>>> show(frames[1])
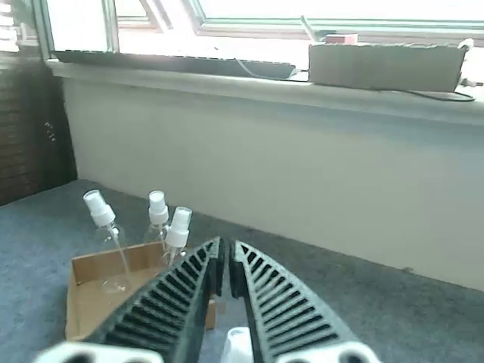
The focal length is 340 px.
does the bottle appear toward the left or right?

left

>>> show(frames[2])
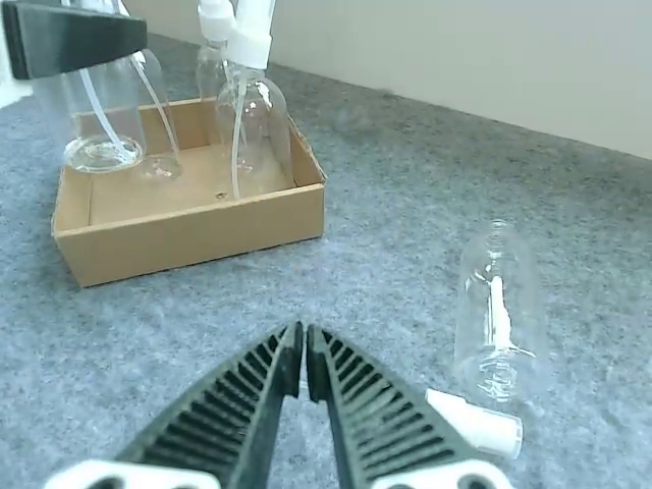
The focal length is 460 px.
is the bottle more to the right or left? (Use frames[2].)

right

